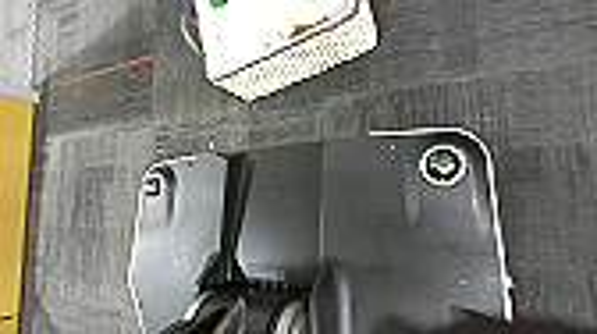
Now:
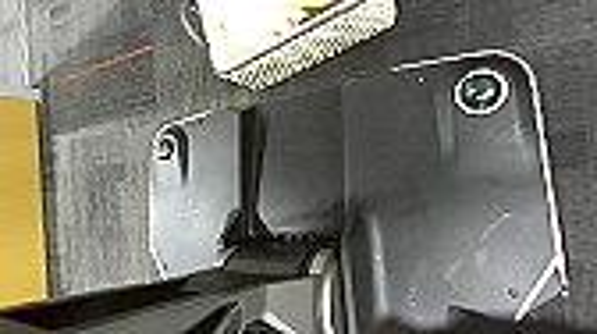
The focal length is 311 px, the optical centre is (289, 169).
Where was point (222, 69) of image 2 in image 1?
[214, 76]
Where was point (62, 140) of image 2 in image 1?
[55, 140]
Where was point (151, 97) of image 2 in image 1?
[147, 103]
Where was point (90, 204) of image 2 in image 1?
[75, 204]
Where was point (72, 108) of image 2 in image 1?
[69, 110]
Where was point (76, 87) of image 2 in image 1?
[75, 90]
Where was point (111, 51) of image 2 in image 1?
[113, 59]
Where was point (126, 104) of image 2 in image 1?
[122, 109]
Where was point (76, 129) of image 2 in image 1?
[70, 131]
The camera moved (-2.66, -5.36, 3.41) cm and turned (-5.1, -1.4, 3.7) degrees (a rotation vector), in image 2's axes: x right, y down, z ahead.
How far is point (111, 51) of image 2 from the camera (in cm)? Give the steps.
In image 1: (113, 59)
Lens distortion: small
Corrected for the turn = (113, 59) rotated by (5.1, 1.4, -3.7) degrees = (109, 40)
Parallax in y = 40 - 51 = -11 px
Pixels from centre = 40 - 169 = -129 px
Depth = (focal length * move down - pixels from centre * move ahead) / parallax = (311 * (-5.36) - (-129) * 3.41) / (-11) = (-1666.96 - (-439.89)) / (-11) = -1227.07 / (-11) = 111.6 cm
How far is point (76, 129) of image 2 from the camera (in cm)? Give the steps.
In image 1: (70, 131)
Lens distortion: small
Corrected for the turn = (70, 131) rotated by (5.1, 1.4, -3.7) degrees = (76, 117)
Parallax in y = 117 - 129 = -12 px
Pixels from centre = 117 - 169 = -52 px
Depth = (focal length * move down - pixels from centre * move ahead) / parallax = (311 * (-5.36) - (-52) * 3.41) / (-12) = (-1666.96 - (-177.32)) / (-12) = -1489.64 / (-12) = 124.1 cm
